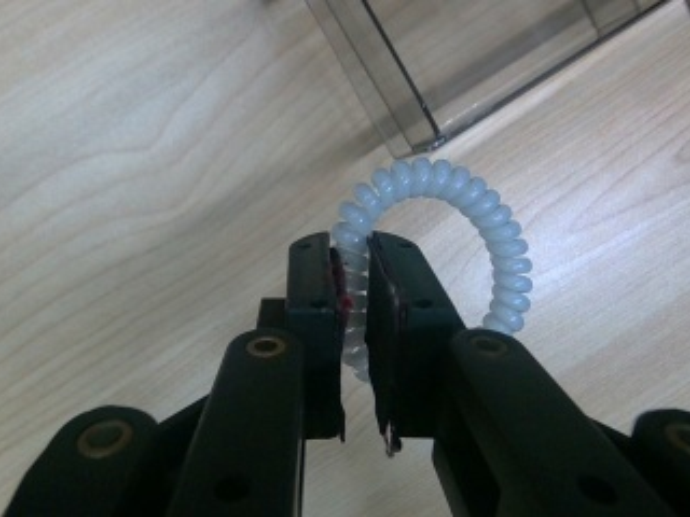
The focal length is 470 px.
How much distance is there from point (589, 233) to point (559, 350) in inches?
1.89

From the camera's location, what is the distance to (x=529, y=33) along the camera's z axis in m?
0.19

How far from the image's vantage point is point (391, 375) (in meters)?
0.08

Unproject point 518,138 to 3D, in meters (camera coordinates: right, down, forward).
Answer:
(0.068, -0.047, 0.190)

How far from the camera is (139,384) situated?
0.592 ft

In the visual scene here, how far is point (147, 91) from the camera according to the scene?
0.18 metres

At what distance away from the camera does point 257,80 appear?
18.0 cm

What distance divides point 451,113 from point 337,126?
4.5 centimetres

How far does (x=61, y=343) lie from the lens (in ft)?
0.58

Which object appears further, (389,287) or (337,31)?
(337,31)

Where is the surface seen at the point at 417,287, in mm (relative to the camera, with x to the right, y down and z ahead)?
(13, 5, 87)

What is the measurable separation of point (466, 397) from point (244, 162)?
0.454 ft

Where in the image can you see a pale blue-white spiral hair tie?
[484,231]

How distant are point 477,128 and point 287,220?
3.26 inches

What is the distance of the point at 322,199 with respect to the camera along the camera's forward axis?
0.603 feet

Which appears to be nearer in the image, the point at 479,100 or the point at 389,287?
the point at 389,287

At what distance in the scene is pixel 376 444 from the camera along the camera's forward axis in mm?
189
